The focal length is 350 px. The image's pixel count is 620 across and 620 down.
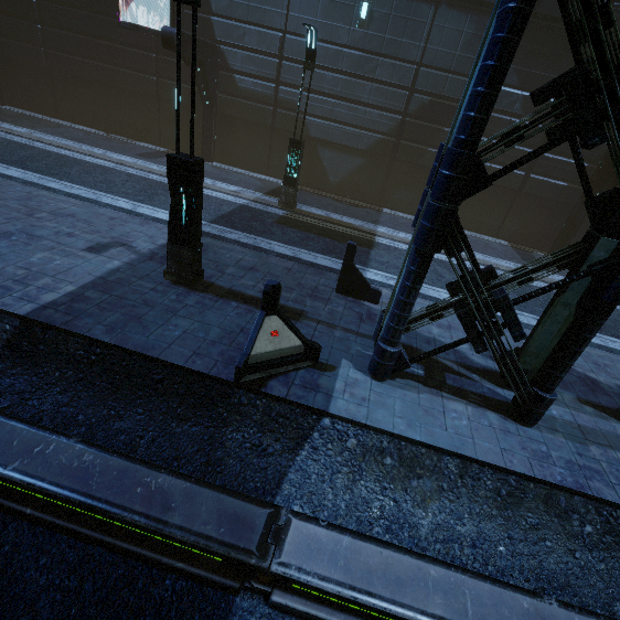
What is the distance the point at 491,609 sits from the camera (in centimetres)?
368

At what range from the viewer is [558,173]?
15.3m

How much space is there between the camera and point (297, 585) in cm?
368

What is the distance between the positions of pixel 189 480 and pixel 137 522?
0.66 metres

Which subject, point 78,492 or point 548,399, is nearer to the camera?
point 78,492

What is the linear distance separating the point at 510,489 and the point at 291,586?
3291mm

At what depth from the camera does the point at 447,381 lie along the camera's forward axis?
6.42m

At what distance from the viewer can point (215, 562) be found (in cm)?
408

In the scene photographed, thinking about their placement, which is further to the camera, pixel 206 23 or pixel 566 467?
pixel 206 23

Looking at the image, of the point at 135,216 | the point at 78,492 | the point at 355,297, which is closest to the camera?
the point at 78,492

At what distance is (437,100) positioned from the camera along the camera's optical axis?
15.2m

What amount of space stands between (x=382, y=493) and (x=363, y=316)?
3837 millimetres

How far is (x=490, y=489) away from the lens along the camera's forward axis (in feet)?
16.3

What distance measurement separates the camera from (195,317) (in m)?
6.63

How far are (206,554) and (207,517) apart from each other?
344 mm

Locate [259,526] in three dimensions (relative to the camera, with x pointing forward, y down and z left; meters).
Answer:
(4.00, 2.47, 0.56)

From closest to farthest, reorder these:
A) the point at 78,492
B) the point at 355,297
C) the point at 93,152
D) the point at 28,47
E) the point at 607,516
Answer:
the point at 78,492 < the point at 607,516 < the point at 355,297 < the point at 93,152 < the point at 28,47

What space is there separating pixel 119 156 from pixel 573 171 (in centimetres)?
1976

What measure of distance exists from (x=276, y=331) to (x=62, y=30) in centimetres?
2157

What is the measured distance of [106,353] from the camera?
18.5 ft

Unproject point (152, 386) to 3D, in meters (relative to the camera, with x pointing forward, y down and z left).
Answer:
(5.53, 1.19, 2.42)

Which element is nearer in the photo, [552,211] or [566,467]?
[566,467]

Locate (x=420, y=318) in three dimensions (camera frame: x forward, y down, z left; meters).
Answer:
(6.58, 0.16, -2.10)
